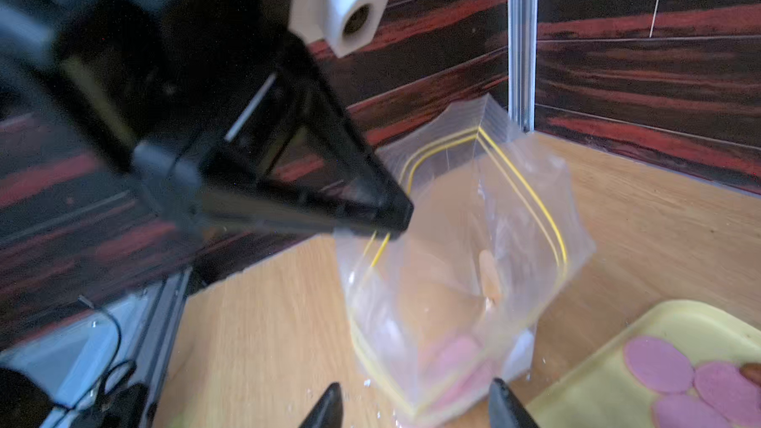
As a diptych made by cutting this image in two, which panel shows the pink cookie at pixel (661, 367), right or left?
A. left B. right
B. right
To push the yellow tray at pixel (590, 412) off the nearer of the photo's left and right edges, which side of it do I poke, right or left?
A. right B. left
B. left
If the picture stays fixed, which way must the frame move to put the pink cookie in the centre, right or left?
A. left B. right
B. right
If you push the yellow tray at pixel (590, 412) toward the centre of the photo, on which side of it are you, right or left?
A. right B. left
A. right
